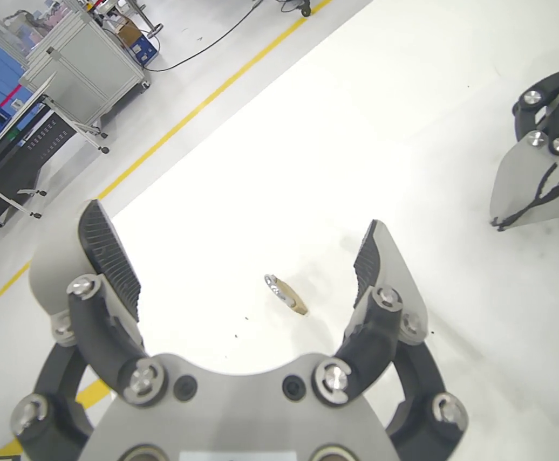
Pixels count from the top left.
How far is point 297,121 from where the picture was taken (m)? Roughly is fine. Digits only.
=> 0.42
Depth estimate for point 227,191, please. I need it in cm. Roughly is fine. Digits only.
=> 41
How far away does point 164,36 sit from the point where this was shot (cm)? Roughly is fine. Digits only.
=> 322
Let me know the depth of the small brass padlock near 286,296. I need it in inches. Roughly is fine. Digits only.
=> 10
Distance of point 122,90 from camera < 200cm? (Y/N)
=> N
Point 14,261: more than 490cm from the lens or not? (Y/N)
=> N
